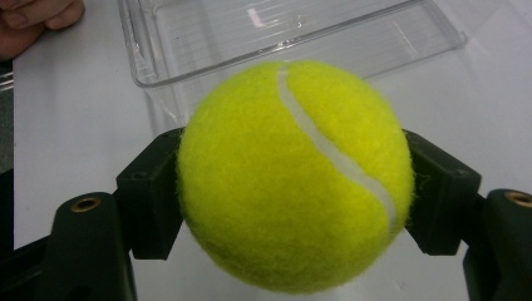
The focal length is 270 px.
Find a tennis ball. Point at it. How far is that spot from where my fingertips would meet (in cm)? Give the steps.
Where the fingertips would meet: at (287, 166), depth ≈ 11.2 cm
Tennis ball: at (296, 183), depth ≈ 6.2 cm
Forward = object depth - fingertip depth = 6.2 - 11.2 = -5.0 cm
Right of the fingertips ≈ -0.2 cm
Down from the fingertips ≈ 0.1 cm
Total distance = sqrt(forward^2 + right^2 + down^2) = sqrt((-5.0)^2 + (-0.2)^2 + 0.1^2) = 5.0 cm
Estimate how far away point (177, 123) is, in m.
0.224
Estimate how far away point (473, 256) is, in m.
0.067
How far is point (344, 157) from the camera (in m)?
0.063
